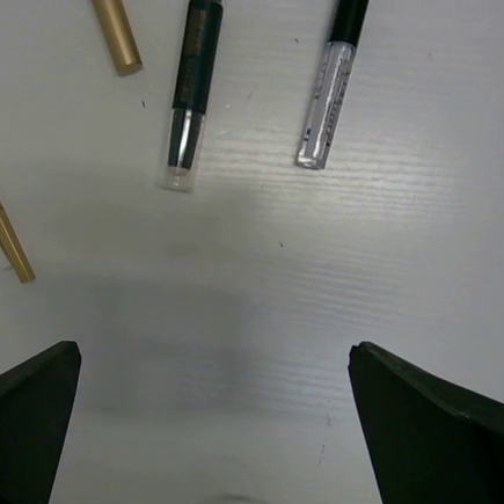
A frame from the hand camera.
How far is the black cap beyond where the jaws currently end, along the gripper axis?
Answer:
About 14.0 cm
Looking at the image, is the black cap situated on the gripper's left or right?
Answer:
Right
